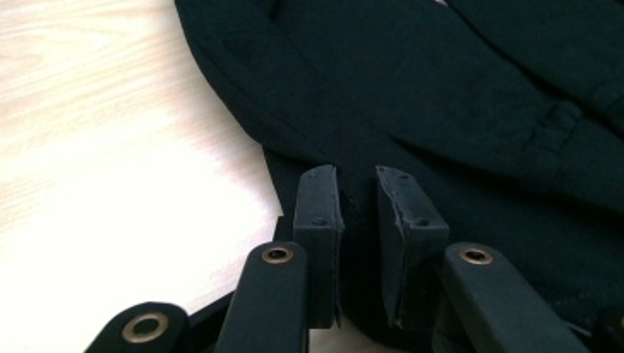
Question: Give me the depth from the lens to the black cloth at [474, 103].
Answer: 6.4 in

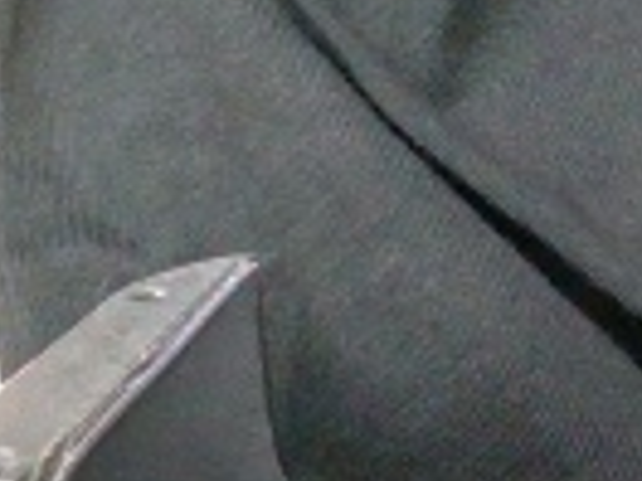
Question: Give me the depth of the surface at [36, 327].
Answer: 4.2 in

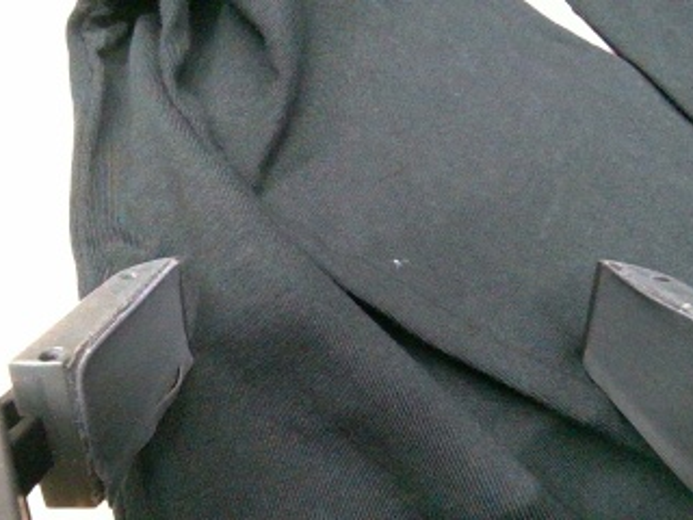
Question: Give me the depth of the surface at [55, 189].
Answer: 4.7 in

